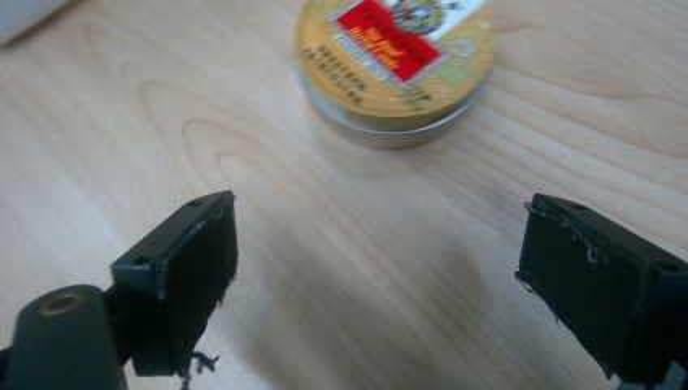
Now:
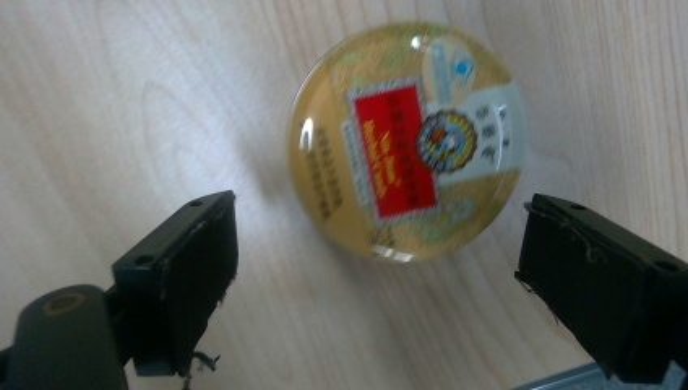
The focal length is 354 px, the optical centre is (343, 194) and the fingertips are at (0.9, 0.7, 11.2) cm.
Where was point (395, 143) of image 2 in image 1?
[382, 31]
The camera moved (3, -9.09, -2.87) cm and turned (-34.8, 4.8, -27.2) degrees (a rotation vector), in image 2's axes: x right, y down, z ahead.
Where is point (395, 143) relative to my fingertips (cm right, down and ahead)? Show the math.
In image 1: (382, 31)
Lens distortion: small
Corrected for the turn = (382, 31) rotated by (34.8, -4.8, 27.2) degrees = (560, -308)
Shift in y = -308 - 143 = -451 px
Pixels from centre = -308 - 194 = -502 px
Depth = (focal length · move down - pixels from centre · move ahead) / shift = (354 · (-9.09) - (-502) · (-2.87)) / (-451) = (-3217.86 - 1440.74) / (-451) = -4658.6 / (-451) = 10.3 cm
Right of the camera = (x - centre x) · depth / focal length = (395 - 343) · 10.3 / 354 = 1.5 cm
Down from the camera = (y - centre y) · depth / focal length = (143 - 194) · 10.3 / 354 = -1.5 cm
From the fingertips = (right, down, depth) - fingertips = (1.5, -1.5, 10.3) - (0.9, 0.7, 11.2) = (0.6, -2.2, -0.9) cm
Between the fingers? no
